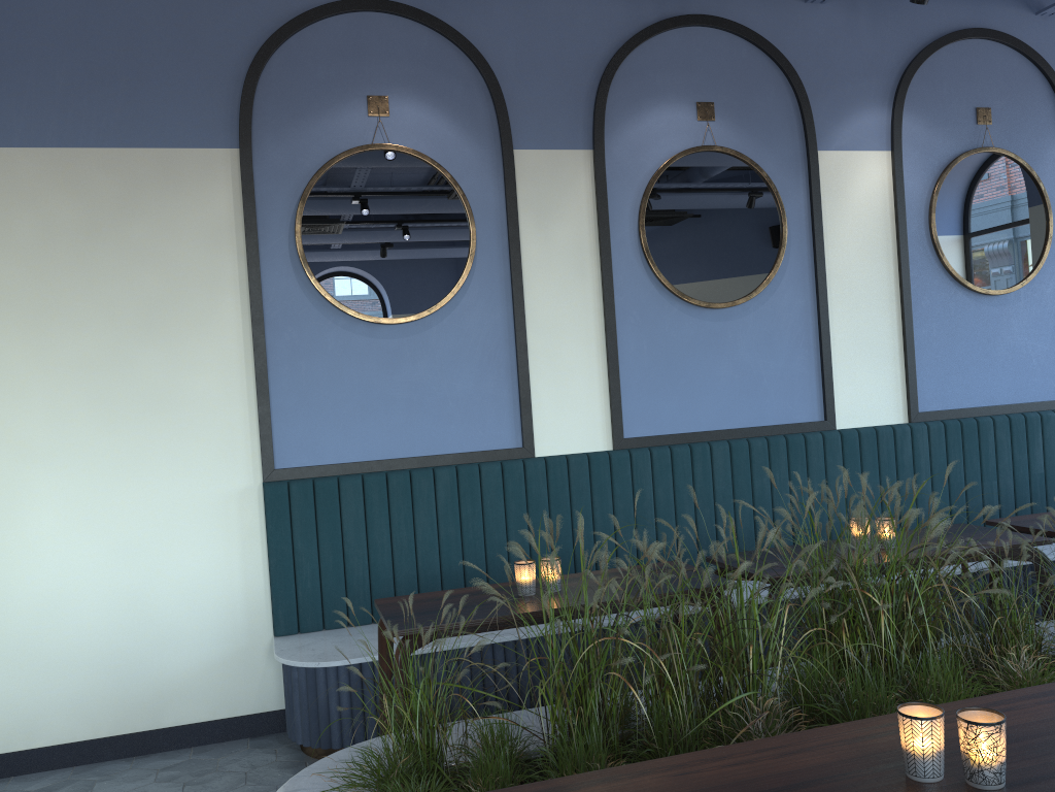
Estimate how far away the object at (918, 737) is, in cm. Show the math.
Edges: (920, 702), (923, 782)
Physical span ≈ 14.4 cm
Apparent span = √((923 - 920)² + (782 - 702)²) = 80 px
Focal length ≈ 910 px
Distance from the camera = focal length · physical span / apparent span = 910 · 14.4 / 80 = 163.8 cm
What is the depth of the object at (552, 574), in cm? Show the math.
Edges: (550, 556), (552, 592)
Physical span ≈ 13.1 cm
Apparent span = √((552 - 550)² + (592 - 556)²) = 36 px
Distance from the camera = focal length · physical span / apparent span = 910 · 13.1 / 36 = 331.1 cm
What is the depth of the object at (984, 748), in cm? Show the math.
Edges: (981, 707), (983, 789)
Physical span ≈ 14.4 cm
Apparent span = √((983 - 981)² + (789 - 707)²) = 82 px
Distance from the camera = focal length · physical span / apparent span = 910 · 14.4 / 82 = 159.8 cm
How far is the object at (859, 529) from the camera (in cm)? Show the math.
Edges: (856, 517), (856, 539)
Physical span ≈ 8.8 cm
Apparent span = 539 - 517 = 22 px
Distance from the camera = focal length · physical span / apparent span = 910 · 8.8 / 22 = 364.0 cm
